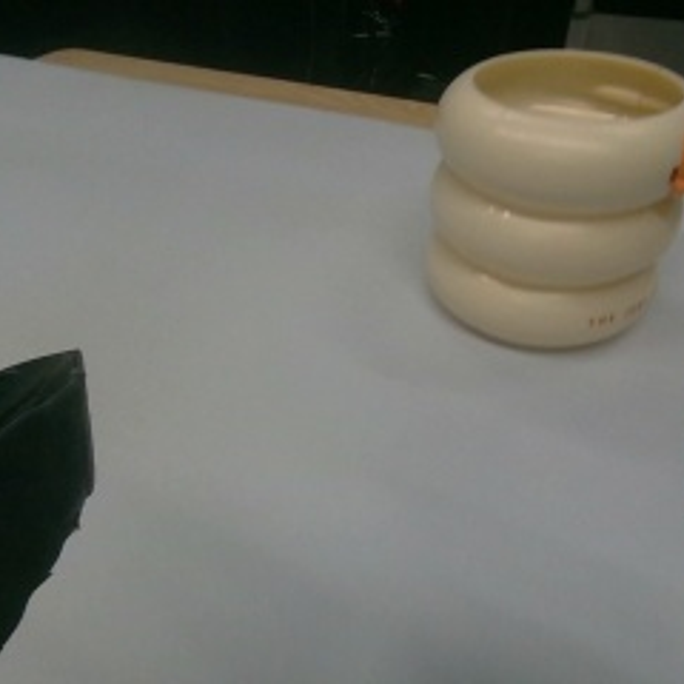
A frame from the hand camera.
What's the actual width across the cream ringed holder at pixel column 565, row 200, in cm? 9.7cm
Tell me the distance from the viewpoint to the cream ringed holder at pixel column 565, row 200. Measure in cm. 22.1cm
